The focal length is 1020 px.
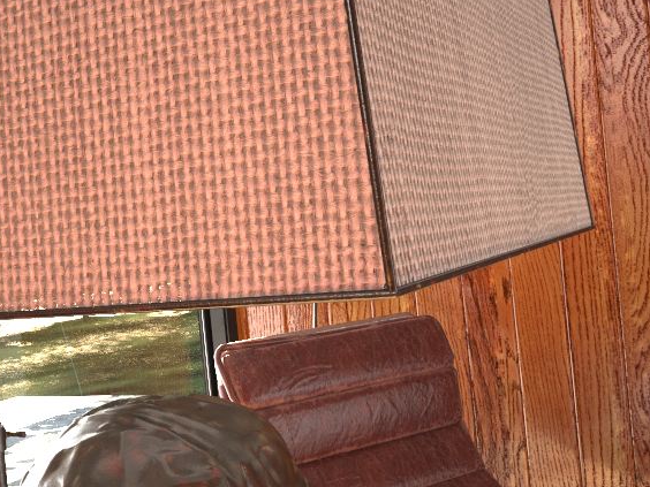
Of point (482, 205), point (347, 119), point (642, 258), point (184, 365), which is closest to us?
point (347, 119)

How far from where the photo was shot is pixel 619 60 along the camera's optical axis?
2.36 meters

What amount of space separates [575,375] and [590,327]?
0.39 feet

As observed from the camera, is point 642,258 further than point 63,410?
Yes

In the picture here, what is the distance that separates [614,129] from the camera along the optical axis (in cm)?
238

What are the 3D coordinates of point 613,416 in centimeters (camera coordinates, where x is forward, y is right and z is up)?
(242, 66, -40)

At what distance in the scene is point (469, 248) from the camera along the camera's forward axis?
0.30 meters

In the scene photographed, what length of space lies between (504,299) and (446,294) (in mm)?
140

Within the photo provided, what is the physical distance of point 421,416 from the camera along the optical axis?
7.03ft

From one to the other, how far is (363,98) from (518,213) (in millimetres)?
147

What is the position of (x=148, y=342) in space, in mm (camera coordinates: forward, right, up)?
(2463, -430, -242)

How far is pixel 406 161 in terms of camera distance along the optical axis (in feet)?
0.85

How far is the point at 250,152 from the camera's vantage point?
248mm

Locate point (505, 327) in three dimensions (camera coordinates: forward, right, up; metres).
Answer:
(2.50, 0.43, -0.20)

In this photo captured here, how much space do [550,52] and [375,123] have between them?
28 centimetres

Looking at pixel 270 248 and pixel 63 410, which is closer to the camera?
pixel 270 248

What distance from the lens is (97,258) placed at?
0.27 metres

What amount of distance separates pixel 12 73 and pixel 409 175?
4.5 inches

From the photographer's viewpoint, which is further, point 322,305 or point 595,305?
point 322,305

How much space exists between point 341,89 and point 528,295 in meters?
2.29

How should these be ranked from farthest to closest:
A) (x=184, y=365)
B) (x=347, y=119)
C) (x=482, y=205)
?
(x=184, y=365) → (x=482, y=205) → (x=347, y=119)

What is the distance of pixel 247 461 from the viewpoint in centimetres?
39

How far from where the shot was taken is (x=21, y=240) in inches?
10.8
